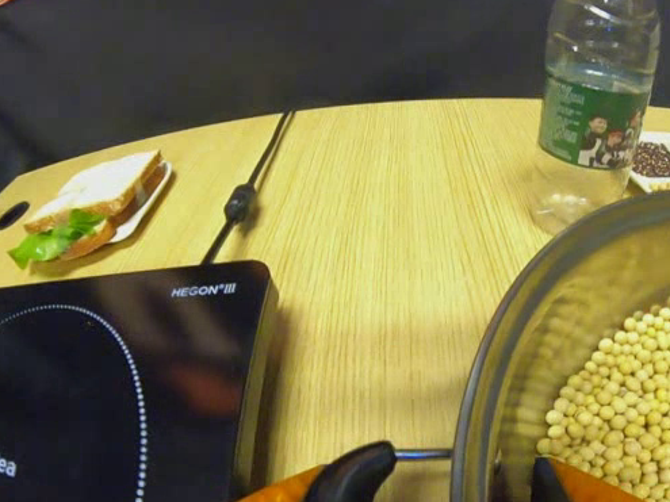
[request] Please compare point (531,252) and point (404,206) and say which is nearer to the camera.
[reply] point (531,252)
[request] Is the camera more than 13 cm away from the wood-grain tabletop at (371,198)?
[reply] yes
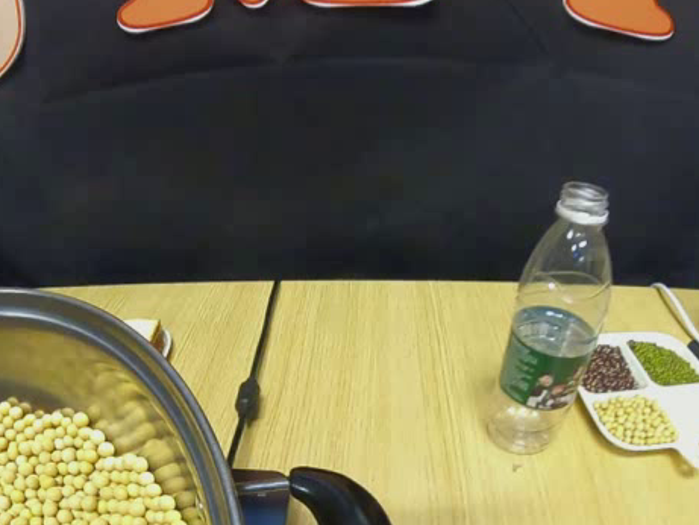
[request] Please compare the bottle at (551,323) and point (260,396) and say which is nearer to the camera.
[reply] the bottle at (551,323)
[request] Is the camera more than 90 cm away from point (267,304)?
[reply] no
